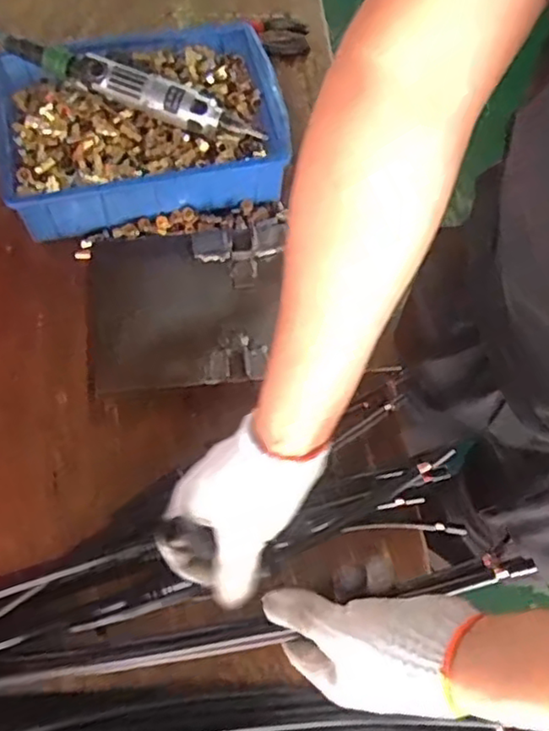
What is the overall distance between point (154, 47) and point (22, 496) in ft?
1.640

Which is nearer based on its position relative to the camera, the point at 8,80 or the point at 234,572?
the point at 234,572

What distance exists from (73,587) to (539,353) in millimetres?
416

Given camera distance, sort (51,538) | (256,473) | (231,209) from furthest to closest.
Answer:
(231,209)
(51,538)
(256,473)

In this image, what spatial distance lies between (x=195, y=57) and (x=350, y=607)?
23.45 inches

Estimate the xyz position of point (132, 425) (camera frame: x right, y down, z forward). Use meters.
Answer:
(-0.137, 0.058, 0.634)

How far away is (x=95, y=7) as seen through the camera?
82.8 centimetres

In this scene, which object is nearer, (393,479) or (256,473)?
(256,473)

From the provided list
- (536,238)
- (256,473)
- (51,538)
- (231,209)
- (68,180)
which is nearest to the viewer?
(536,238)

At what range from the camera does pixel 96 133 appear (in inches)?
26.58

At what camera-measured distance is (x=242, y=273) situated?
68.1 centimetres

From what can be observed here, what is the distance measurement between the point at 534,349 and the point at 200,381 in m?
0.324

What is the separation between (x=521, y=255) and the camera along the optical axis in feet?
1.239

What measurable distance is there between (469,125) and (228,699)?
460 mm

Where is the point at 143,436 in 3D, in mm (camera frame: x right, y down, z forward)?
(-127, 68, 635)

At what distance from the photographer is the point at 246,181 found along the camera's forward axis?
0.688 meters

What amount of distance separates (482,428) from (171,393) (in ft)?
0.994

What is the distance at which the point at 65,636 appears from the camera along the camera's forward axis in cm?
53.6

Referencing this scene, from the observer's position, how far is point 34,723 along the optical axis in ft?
1.679

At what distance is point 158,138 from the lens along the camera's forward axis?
0.688 meters

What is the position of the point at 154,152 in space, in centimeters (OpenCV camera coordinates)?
(-12.6, -22.4, 68.0)

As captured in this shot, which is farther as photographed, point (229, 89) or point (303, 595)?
point (229, 89)

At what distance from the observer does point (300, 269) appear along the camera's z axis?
1.360 ft
